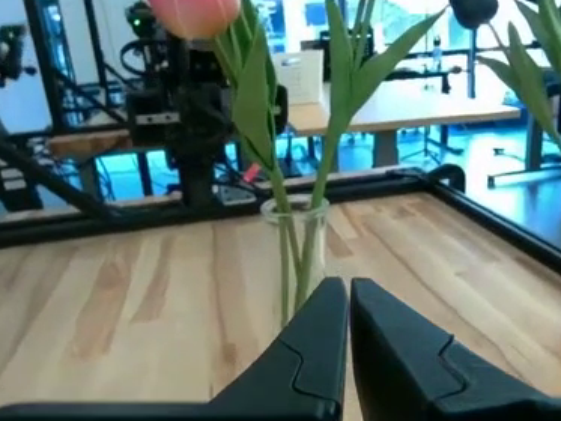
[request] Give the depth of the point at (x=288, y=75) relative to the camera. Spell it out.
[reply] Two hundred twelve centimetres
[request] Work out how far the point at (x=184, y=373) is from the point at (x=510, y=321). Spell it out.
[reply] Twenty-nine centimetres
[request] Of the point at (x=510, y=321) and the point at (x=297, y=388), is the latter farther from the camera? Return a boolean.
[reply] False
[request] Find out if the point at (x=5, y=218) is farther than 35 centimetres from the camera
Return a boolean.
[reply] True
